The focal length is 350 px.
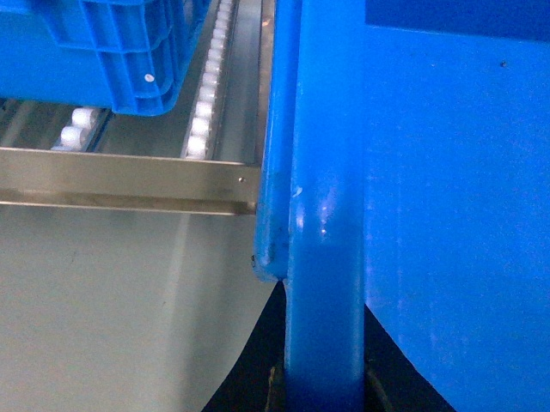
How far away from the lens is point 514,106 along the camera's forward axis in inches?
10.41

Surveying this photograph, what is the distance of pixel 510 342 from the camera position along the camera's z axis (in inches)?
8.80

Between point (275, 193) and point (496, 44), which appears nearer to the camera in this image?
point (275, 193)

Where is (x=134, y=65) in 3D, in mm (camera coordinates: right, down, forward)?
(-157, -157, 364)

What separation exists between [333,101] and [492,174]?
22.6cm

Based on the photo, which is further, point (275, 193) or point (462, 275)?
point (462, 275)

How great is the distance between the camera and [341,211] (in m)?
0.069

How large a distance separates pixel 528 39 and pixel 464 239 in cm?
17.7

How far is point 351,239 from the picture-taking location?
6.8 cm

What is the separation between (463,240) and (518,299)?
0.052m

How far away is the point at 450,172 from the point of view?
0.819ft

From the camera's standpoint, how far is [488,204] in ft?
0.808

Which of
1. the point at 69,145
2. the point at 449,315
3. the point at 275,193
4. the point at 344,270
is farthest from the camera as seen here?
the point at 69,145

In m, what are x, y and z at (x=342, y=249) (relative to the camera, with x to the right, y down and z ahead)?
(0.012, 0.007, 0.068)

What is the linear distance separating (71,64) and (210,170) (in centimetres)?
18.5

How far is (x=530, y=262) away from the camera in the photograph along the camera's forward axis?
23.9 cm

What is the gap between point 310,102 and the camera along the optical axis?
76 mm

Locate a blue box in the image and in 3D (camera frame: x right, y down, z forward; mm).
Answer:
(104,51), at (-179, -164, 347)
